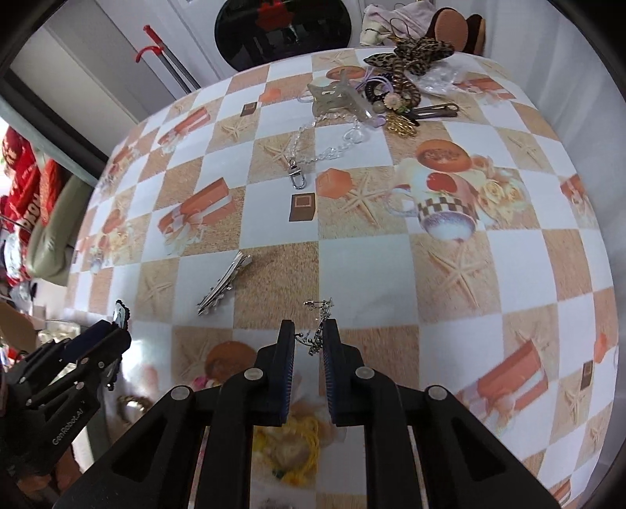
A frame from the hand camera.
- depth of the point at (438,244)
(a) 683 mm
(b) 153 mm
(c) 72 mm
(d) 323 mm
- b
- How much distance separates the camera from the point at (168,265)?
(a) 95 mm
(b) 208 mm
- b
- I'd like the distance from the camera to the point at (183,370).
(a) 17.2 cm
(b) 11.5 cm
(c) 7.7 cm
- a
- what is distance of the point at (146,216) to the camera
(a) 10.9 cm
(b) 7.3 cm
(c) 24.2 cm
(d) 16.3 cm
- c
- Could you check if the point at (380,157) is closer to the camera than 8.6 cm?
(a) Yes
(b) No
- b
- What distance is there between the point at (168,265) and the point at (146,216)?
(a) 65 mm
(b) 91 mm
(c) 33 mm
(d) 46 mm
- b
